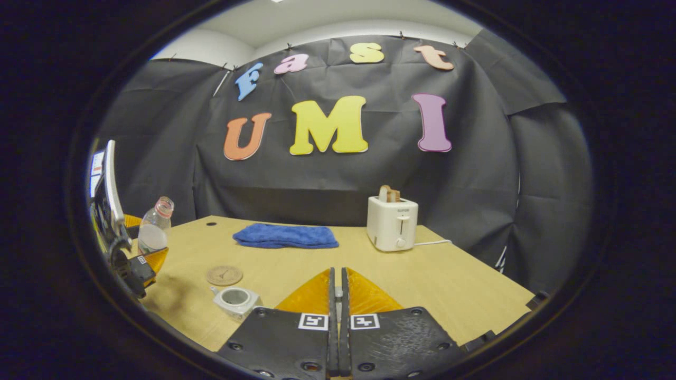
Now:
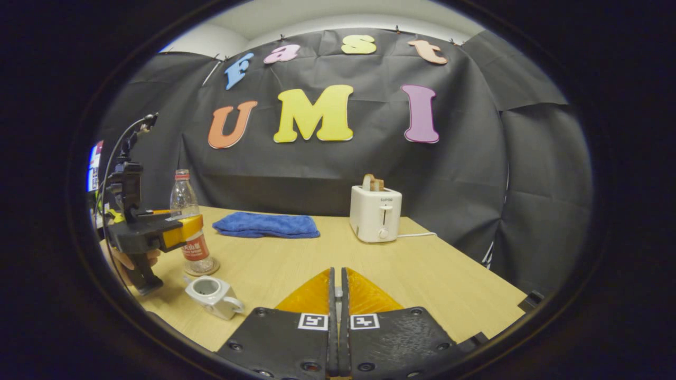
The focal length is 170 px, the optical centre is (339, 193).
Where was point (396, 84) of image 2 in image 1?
[407, 93]
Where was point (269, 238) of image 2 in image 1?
[289, 249]
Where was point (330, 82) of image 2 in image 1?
[343, 93]
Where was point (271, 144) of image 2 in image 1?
[288, 156]
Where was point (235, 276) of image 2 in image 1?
[259, 285]
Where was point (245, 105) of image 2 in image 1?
[259, 117]
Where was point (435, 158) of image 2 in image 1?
[449, 167]
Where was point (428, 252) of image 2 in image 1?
[443, 259]
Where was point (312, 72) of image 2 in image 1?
[324, 83]
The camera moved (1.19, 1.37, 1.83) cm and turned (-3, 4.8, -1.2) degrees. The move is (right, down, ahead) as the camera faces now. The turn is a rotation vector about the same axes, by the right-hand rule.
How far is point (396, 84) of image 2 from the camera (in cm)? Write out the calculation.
In image 1: (407, 93)
Lens distortion: too large to triangulate
Depth by eye ≈ 57.4 cm
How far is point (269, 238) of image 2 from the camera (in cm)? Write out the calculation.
In image 1: (289, 249)
Lens distortion: too large to triangulate
Depth by eye ≈ 46.6 cm
